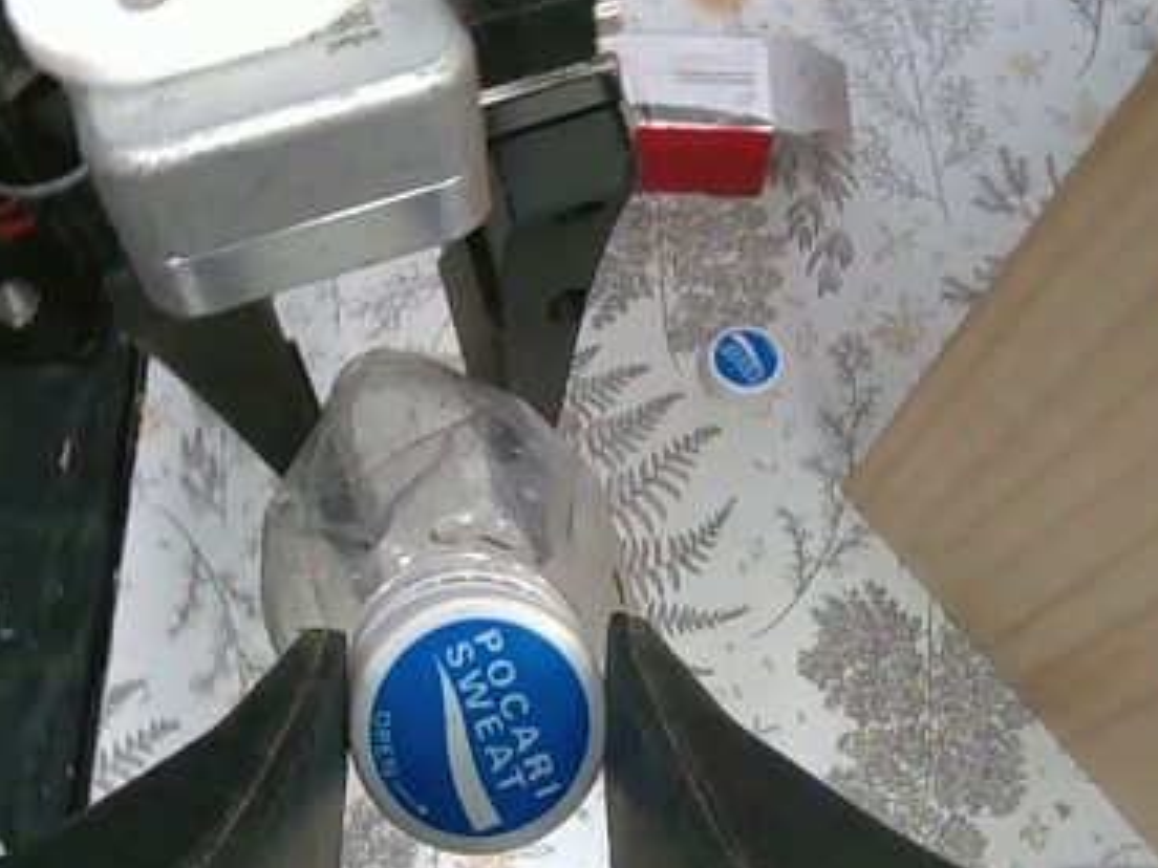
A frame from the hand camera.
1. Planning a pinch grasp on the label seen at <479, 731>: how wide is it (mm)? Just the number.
24
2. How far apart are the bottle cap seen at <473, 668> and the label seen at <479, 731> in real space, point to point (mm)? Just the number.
7
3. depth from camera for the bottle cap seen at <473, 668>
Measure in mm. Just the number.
135
